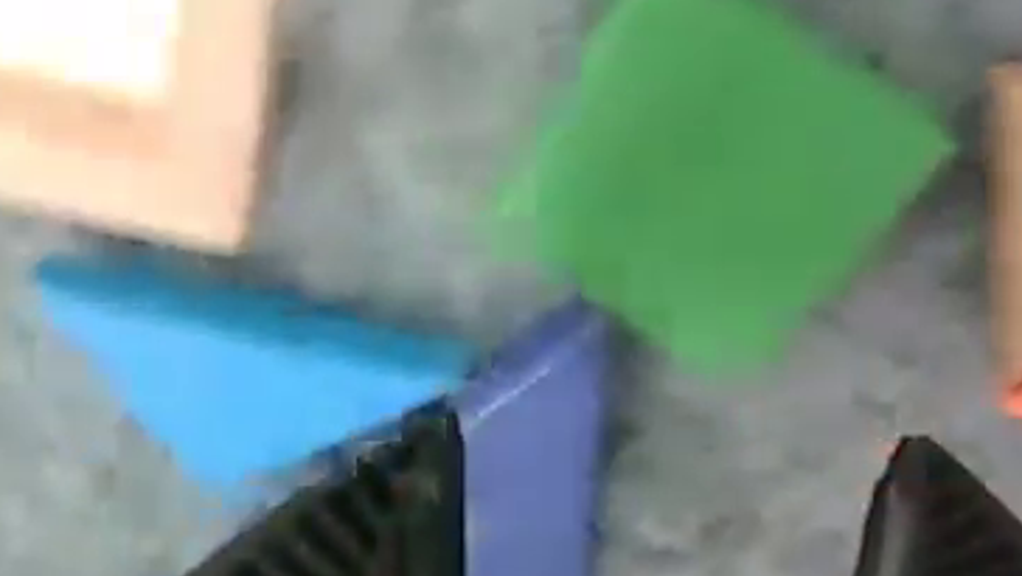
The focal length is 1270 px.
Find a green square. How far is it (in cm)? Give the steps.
Position in the image: (720, 169)
Edges: (624, 318), (812, 31)
Span in the image = √((812 - 624)² + (318 - 31)²) = 343 px
Actual span ≈ 3.5 cm
Depth = focal length × actual span / span in the image = 1270 × 3.5 / 343 = 13.0 cm
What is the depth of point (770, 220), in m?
0.128
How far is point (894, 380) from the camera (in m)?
0.149
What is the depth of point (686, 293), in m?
0.133
